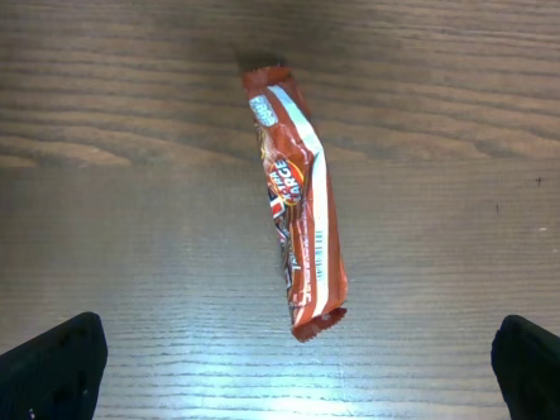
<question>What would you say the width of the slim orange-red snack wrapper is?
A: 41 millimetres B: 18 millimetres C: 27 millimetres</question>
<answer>A</answer>
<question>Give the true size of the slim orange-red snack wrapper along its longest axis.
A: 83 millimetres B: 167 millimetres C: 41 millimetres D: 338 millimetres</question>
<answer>B</answer>
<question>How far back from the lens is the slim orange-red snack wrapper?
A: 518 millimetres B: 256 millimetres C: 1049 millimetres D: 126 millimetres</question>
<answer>B</answer>
